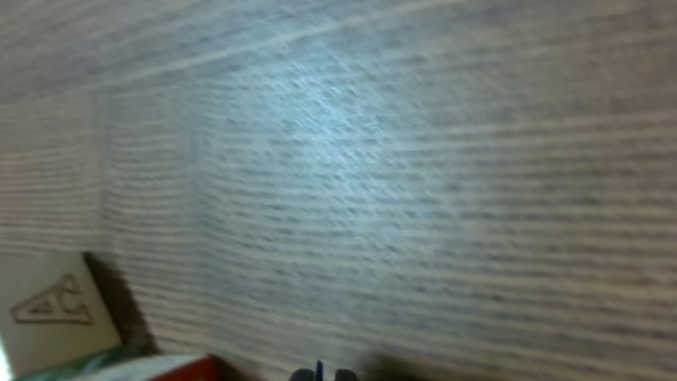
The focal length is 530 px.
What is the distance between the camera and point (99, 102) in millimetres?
141

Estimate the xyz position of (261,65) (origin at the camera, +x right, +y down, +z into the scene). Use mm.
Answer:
(-16, -26, 112)

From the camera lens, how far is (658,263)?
75mm

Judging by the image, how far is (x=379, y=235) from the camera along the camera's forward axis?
9.8cm

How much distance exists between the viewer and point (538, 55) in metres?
0.083

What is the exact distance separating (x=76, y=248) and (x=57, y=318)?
26 millimetres

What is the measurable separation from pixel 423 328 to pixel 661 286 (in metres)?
0.038

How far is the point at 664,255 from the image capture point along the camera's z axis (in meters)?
0.075

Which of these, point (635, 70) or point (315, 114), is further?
point (315, 114)

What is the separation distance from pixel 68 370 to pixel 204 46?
0.279ft

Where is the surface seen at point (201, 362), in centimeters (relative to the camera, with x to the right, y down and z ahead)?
(-3.1, 3.9, 11.8)

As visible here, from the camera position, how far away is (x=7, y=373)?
113mm

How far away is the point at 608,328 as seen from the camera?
7.9 centimetres

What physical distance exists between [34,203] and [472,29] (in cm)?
14.0

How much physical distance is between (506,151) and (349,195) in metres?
0.030

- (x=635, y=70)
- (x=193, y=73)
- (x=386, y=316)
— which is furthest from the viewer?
(x=193, y=73)

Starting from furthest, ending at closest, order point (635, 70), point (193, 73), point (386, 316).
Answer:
1. point (193, 73)
2. point (386, 316)
3. point (635, 70)

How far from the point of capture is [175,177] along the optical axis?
0.126 metres

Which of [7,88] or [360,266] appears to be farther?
[7,88]

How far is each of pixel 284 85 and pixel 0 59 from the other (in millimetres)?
117

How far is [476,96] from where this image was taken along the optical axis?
0.290ft

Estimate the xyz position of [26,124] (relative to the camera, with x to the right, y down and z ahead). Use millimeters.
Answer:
(-97, -21, 161)
